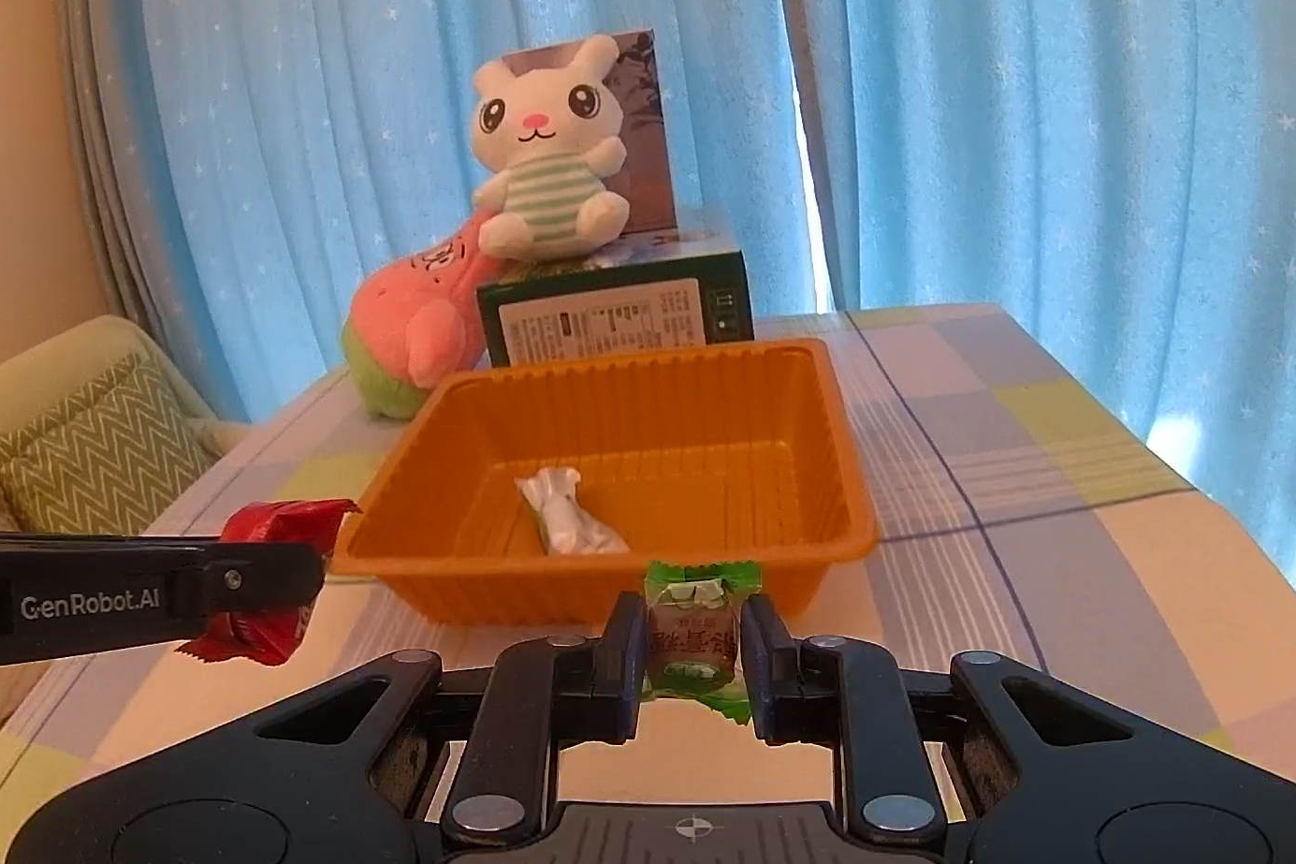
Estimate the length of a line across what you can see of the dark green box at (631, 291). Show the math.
Physical span ≈ 20.4 cm
Endpoints: (480, 310), (746, 278)
Apparent span = √((746 − 480)² + (310 − 278)²) = 268 px
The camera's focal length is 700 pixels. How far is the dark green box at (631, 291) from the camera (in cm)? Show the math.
Depth = focal length × physical span / apparent span = 700 × 20.4 / 268 = 53.3 cm
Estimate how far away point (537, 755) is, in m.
0.066
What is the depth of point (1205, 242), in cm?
64.0
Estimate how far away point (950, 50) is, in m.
0.654
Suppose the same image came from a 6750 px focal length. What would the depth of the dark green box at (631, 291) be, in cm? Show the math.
Depth = focal length × physical span / apparent span = 6750 × 20.4 / 268 = 513.8 cm
